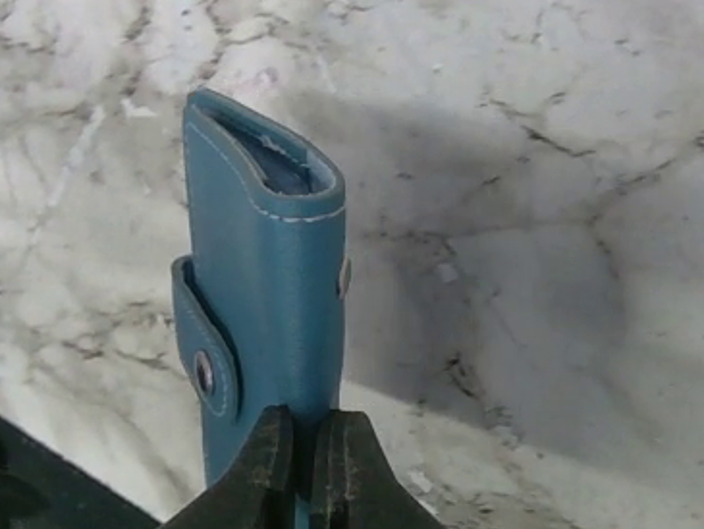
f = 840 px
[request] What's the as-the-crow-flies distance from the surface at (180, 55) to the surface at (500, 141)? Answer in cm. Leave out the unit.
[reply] 11.5
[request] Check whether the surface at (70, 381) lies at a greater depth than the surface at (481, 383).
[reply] Yep.
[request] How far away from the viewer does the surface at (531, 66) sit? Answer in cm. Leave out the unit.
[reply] 18.8
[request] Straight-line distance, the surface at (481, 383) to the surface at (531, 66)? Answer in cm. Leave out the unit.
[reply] 8.2
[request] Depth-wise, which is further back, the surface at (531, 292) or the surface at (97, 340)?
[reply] surface at (97, 340)
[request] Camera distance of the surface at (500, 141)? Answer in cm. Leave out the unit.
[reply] 19.8
